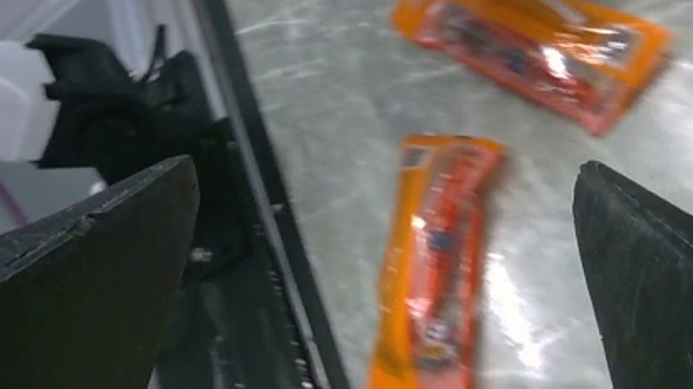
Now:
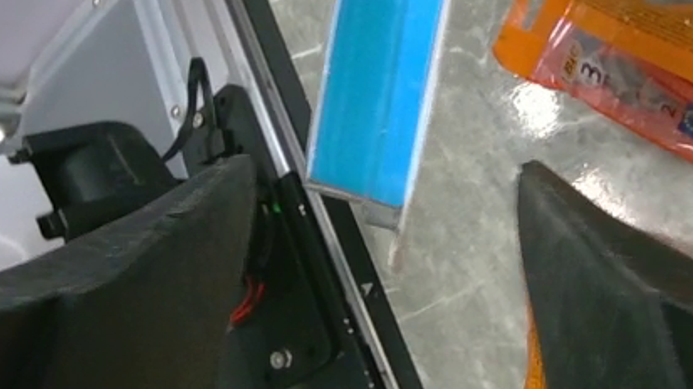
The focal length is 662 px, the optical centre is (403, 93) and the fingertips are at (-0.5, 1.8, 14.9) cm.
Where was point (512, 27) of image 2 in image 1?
[406, 4]
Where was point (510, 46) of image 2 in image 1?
[404, 16]
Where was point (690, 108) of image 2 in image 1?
[515, 51]
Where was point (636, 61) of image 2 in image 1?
[483, 21]
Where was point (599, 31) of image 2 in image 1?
[461, 2]
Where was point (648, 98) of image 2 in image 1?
[489, 47]
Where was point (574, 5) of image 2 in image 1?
out of view
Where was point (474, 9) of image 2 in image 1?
out of view
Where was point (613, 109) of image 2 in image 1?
[467, 57]
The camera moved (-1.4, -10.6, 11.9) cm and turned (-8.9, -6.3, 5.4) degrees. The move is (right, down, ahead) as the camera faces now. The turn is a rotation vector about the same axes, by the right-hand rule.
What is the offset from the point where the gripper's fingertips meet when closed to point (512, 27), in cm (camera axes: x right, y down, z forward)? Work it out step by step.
Match in image 1: (406, 4)
Lens distortion: small
Without the rotation = (406, 4) rotated by (8.9, 6.3, -5.4) degrees = (467, -108)
Disparity in y = -108 - 27 = -135 px
Pixels from centre = -108 - 93 = -201 px
Depth = (focal length * move down - pixels from centre * move ahead) / disparity = (662 * (-10.6) - (-201) * 11.9) / (-135) = (-7017.2 - (-2391.9)) / (-135) = -4625.3 / (-135) = 34.3 cm
Right of the camera = (x - centre x) * depth / focal length = (512 - 403) * 34.3 / 662 = 5.6 cm
Down from the camera = (y - centre y) * depth / focal length = (27 - 93) * 34.3 / 662 = -3.4 cm
Offset = (right, down, depth) - fingertips = (5.6, -3.4, 34.3) - (-0.5, 1.8, 14.9) = (6.1, -5.2, 19.4) cm
Between the fingers? no
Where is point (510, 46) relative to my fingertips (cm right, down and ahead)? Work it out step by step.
Match in image 1: (404, 16)
Lens distortion: small
Without the rotation = (404, 16) rotated by (8.9, 6.3, -5.4) degrees = (466, -95)
Disparity in y = -95 - 46 = -141 px
Pixels from centre = -95 - 93 = -188 px
Depth = (focal length * move down - pixels from centre * move ahead) / disparity = (662 * (-10.6) - (-188) * 11.9) / (-141) = (-7017.2 - (-2237.2)) / (-141) = -4780 / (-141) = 33.9 cm
Right of the camera = (x - centre x) * depth / focal length = (510 - 403) * 33.9 / 662 = 5.5 cm
Down from the camera = (y - centre y) * depth / focal length = (46 - 93) * 33.9 / 662 = -2.4 cm
Offset = (right, down, depth) - fingertips = (5.5, -2.4, 33.9) - (-0.5, 1.8, 14.9) = (6.0, -4.2, 19.0) cm
Between the fingers? no
